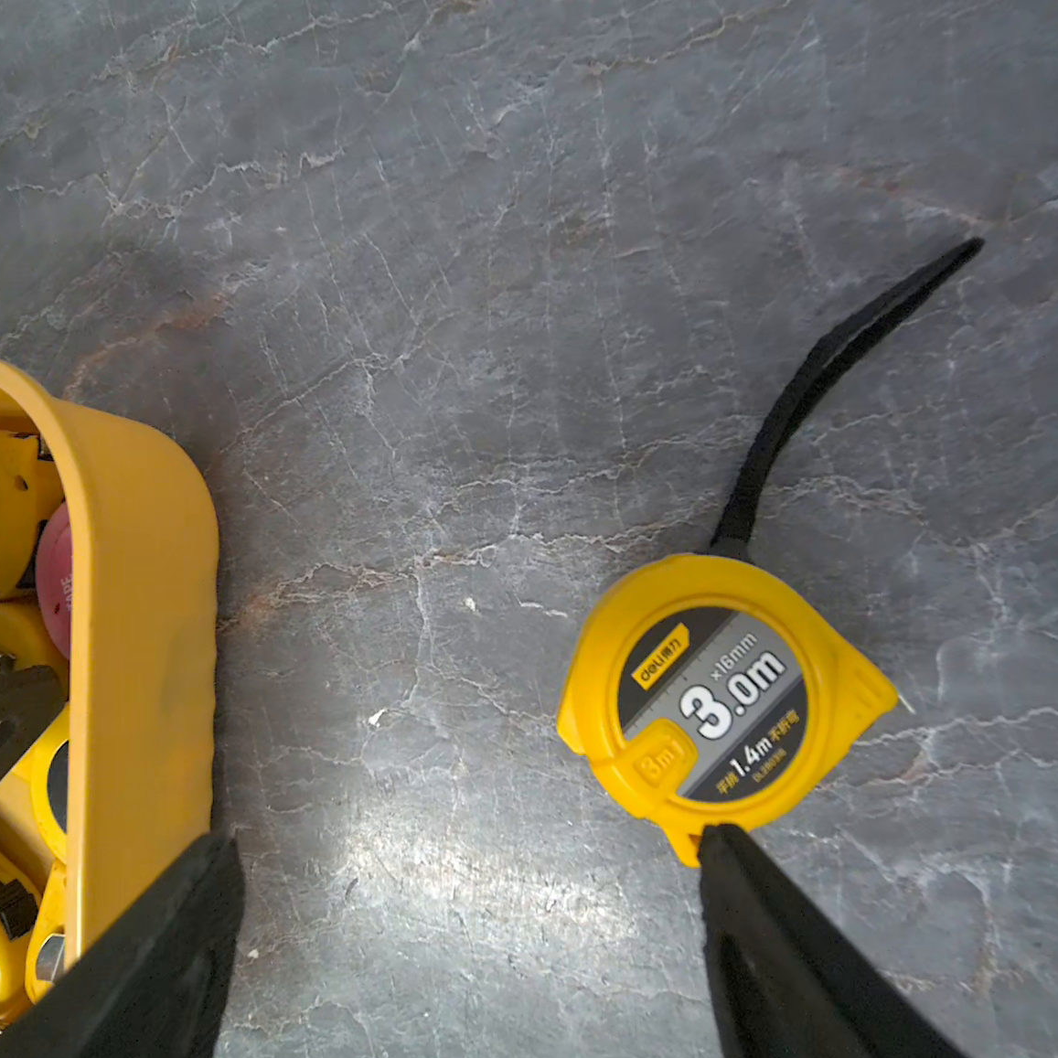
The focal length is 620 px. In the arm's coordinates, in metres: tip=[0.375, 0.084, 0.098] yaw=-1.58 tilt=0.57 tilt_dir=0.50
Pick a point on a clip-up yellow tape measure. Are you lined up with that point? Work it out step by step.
Clip-up yellow tape measure: pixel (717, 699)
Where the gripper would land: (559, 725)
Gap right in the image ≈ 0.041 m
Gap up in the image ≈ 0.017 m
Image right, in the arm's axes = (cos(yaw), sin(yaw)) = (cos(-1.58), sin(-1.58)) = (-0.009, -1.000)
Image up, in the arm's axes = (-sin(yaw), cos(yaw)) = (1.000, -0.009)
Move = gap right × image right + gap up × image up = 0.041 × (-0.009, -1.000) + 0.017 × (1.000, -0.009) = (0.017, -0.041) m
Goal = tip + move = (0.375, 0.084) + (0.017, -0.041) = (0.392, 0.043) m
Distance to move = √(0.017² + (-0.041)²) = 0.044 m
Lined up (within 0.02 m)? 0.044 ≥ 0.02, so no
